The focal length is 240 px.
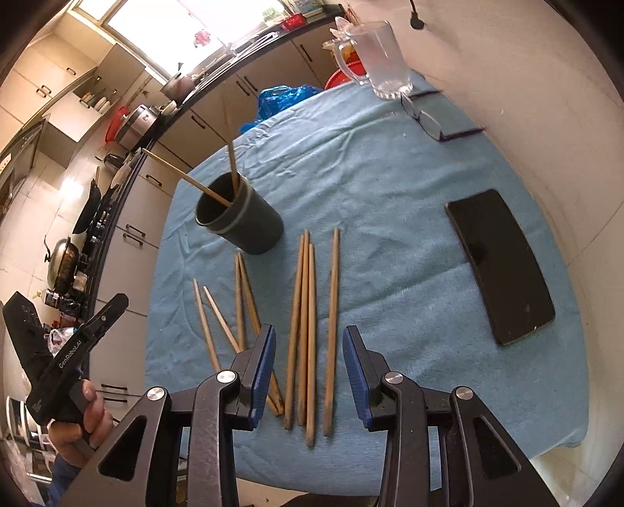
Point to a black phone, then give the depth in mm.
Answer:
(499,265), 180 mm

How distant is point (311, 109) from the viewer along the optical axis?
1.436ft

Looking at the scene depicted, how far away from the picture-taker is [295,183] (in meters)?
0.363

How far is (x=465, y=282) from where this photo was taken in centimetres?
20.1

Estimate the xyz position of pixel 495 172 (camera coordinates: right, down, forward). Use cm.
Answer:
(23.6, -12.3, 21.4)

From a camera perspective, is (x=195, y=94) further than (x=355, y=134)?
Yes

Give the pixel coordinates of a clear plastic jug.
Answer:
(374,62)

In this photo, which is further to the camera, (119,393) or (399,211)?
(119,393)

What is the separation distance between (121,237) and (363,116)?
1.174 meters

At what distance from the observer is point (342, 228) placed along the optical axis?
293 mm

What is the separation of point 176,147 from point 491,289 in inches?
71.14

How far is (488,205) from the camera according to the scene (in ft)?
0.668

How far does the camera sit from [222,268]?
0.372 meters

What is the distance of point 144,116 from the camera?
1.081m

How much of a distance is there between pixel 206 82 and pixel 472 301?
1719 mm

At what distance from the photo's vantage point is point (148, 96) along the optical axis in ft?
4.059

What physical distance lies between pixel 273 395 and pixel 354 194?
10.56 inches

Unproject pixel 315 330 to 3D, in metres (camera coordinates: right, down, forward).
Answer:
(0.008, 0.067, 0.257)

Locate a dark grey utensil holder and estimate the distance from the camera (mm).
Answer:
[244, 218], 275 mm

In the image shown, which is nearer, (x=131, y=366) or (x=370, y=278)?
(x=370, y=278)
